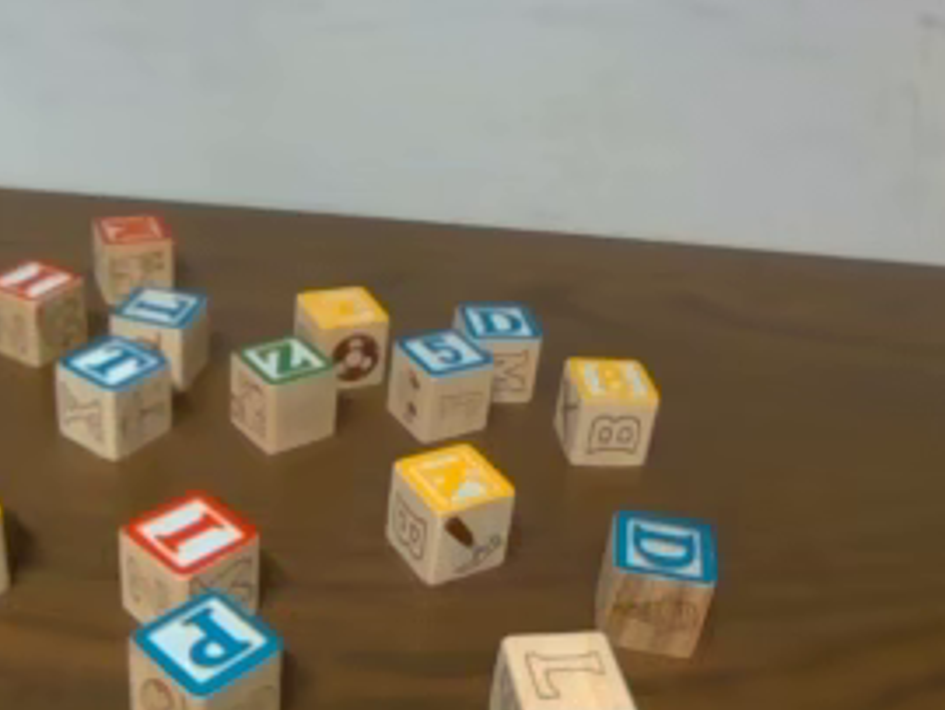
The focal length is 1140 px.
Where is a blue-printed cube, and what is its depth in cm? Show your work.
Position in the image: (663, 554)
Edges: (645, 647), (668, 520)
Apparent size = √((668 − 645)² + (647 − 520)²) = 129 px
Physical size ≈ 4.0 cm
Distance = focal length × physical size / apparent size = 1140 × 4.0 / 129 = 35.3 cm
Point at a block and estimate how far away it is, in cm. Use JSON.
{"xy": [204, 648], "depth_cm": 29.2}
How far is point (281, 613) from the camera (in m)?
0.351
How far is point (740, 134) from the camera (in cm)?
60.7
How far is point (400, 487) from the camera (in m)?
0.372
